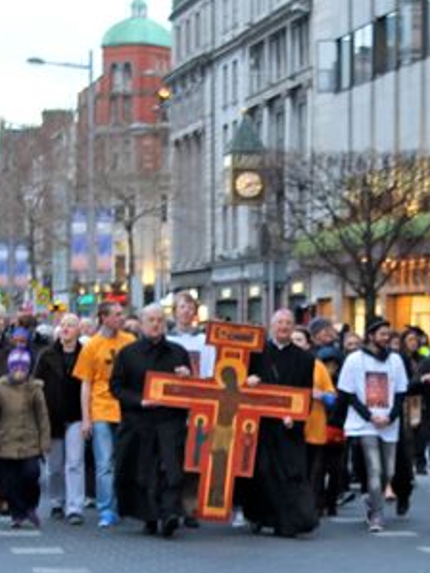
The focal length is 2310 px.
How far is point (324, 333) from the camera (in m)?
22.484
